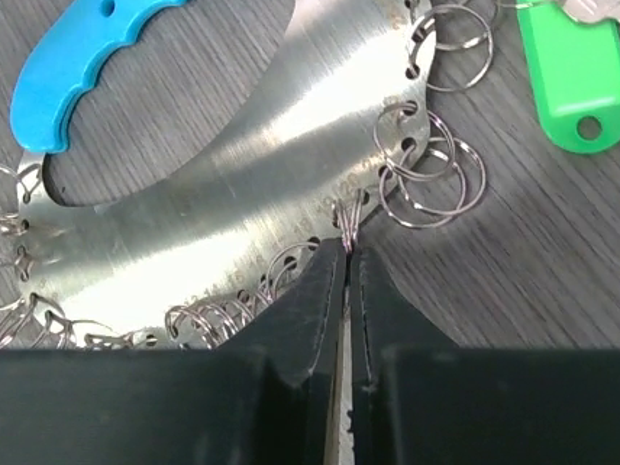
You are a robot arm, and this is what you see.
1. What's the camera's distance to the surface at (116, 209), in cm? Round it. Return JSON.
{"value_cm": 19}
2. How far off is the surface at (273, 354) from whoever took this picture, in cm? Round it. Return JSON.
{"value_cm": 8}
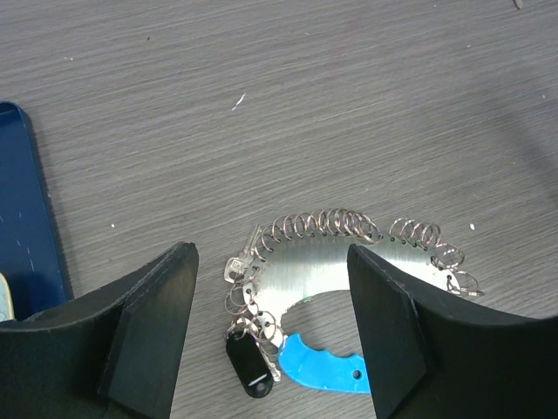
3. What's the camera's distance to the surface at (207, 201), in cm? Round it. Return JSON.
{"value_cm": 29}
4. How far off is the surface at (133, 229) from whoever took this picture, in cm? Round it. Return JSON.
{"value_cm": 28}
